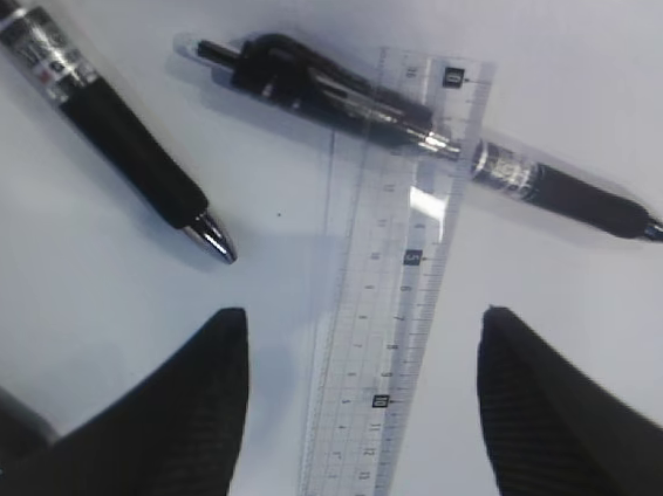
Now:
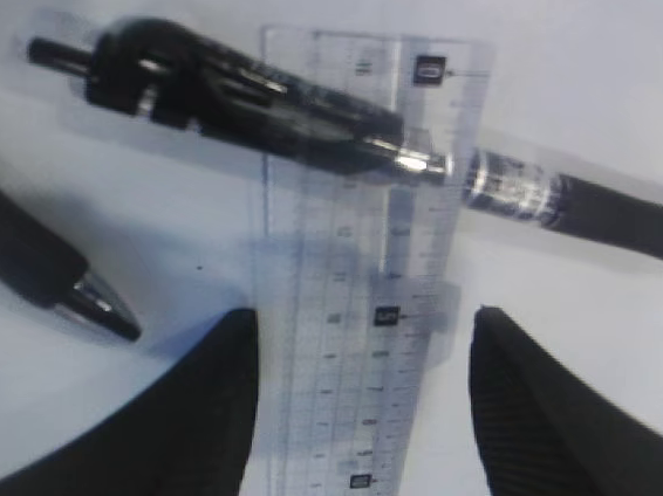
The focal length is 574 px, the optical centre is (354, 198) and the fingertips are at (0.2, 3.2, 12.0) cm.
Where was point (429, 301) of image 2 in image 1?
[443, 248]
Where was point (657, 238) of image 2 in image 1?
[605, 214]
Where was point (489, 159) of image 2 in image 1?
[488, 146]
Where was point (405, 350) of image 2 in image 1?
[423, 287]
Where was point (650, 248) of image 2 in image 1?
[599, 223]
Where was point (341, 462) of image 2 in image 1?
[368, 382]
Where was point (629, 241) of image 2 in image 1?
[584, 216]
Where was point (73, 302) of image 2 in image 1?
[196, 227]
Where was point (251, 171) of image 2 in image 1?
[322, 144]
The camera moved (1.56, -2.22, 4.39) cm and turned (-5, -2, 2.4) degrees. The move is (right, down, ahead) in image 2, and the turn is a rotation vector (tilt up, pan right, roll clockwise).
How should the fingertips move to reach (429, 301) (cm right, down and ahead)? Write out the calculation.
In image 1: (443, 248)
Lens distortion: small
Corrected for the turn = (443, 248) rotated by (5, 2, -2.4) degrees = (464, 194)
Parallax in y = 194 - 301 = -107 px
Pixels from centre = 194 - 198 = -4 px
Depth = (focal length * move down - pixels from centre * move ahead) / parallax = (574 * (-2.22) - (-4) * 4.39) / (-107) = (-1274.28 - (-17.56)) / (-107) = -1256.72 / (-107) = 11.7 cm
Right of the camera = (x - centre x) * depth / focal length = (429 - 354) * 11.7 / 574 = 1.5 cm
Down from the camera = (y - centre y) * depth / focal length = (301 - 198) * 11.7 / 574 = 2.1 cm
Offset = (right, down, depth) - fingertips = (1.5, 2.1, 11.7) - (0.2, 3.2, 12.0) = (1.3, -1.1, -0.3) cm
Would the fingertips close on that exact spot? maybe
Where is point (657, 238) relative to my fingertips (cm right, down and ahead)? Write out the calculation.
In image 1: (605, 214)
Lens distortion: small
Corrected for the turn = (605, 214) rotated by (5, 2, -2.4) degrees = (629, 153)
Parallax in y = 153 - 238 = -85 px
Pixels from centre = 153 - 198 = -45 px
Depth = (focal length * move down - pixels from centre * move ahead) / parallax = (574 * (-2.22) - (-45) * 4.39) / (-85) = (-1274.28 - (-197.55)) / (-85) = -1076.73 / (-85) = 12.7 cm
Right of the camera = (x - centre x) * depth / focal length = (657 - 354) * 12.7 / 574 = 6.7 cm
Down from the camera = (y - centre y) * depth / focal length = (238 - 198) * 12.7 / 574 = 0.9 cm
Offset = (right, down, depth) - fingertips = (6.7, 0.9, 12.7) - (0.2, 3.2, 12.0) = (6.5, -2.3, 0.7) cm
Would the fingertips close on that exact spot? no
